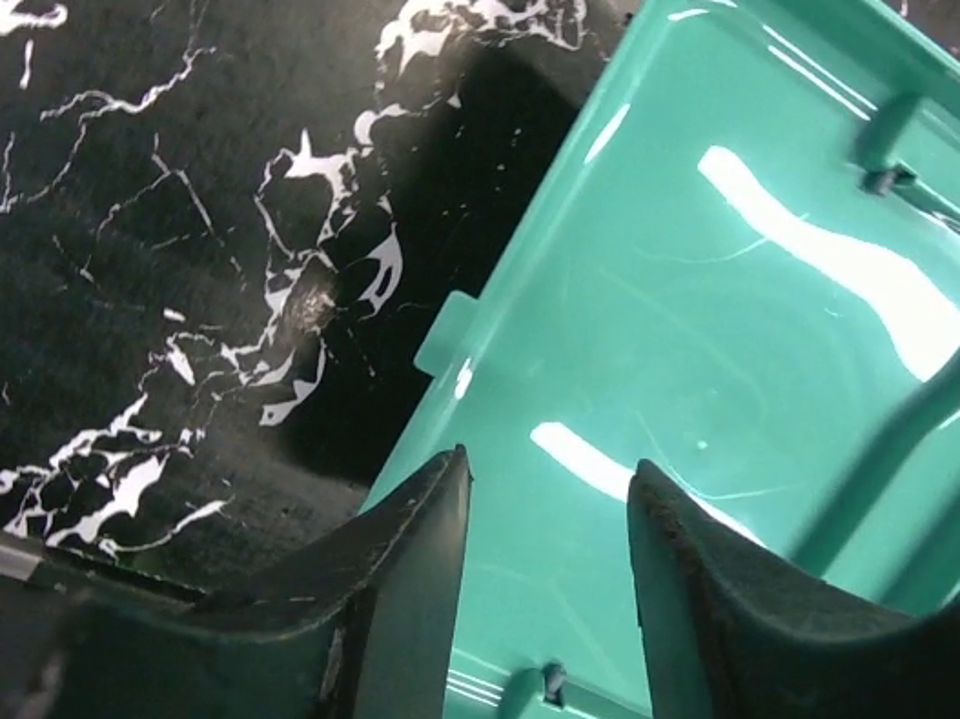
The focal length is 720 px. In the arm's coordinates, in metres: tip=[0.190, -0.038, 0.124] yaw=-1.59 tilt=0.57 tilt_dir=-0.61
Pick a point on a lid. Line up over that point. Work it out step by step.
Lid: pixel (804, 275)
Where the gripper would land: (497, 396)
Gap right in the image ≈ 0.081 m
Gap up in the image ≈ 0.027 m
Image right, in the arm's axes = (cos(yaw), sin(yaw)) = (cos(-1.59), sin(-1.59)) = (-0.019, -1.000)
Image up, in the arm's axes = (-sin(yaw), cos(yaw)) = (1.000, -0.019)
Move = gap right × image right + gap up × image up = 0.081 × (-0.019, -1.000) + 0.027 × (1.000, -0.019) = (0.025, -0.082) m
New position = tip + move = (0.190, -0.038) + (0.025, -0.082) = (0.215, -0.120) m
Length of the move = √(0.025² + (-0.082)²) = 0.086 m
Already lined up (within 0.02 m)? 0.086 ≥ 0.02, so no
